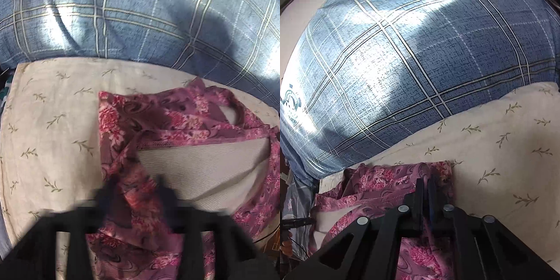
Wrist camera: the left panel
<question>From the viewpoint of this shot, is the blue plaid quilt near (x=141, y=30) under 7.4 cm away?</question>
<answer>Nope</answer>
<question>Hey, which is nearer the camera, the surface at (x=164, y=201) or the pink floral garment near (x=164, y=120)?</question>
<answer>surface at (x=164, y=201)</answer>
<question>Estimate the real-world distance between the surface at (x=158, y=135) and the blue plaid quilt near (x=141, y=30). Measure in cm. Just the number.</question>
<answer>14.6</answer>
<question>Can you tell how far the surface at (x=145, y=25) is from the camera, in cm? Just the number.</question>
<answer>13.5</answer>
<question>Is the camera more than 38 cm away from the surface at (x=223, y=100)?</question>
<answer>Nope</answer>
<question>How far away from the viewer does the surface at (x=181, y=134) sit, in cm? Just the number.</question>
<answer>17.3</answer>
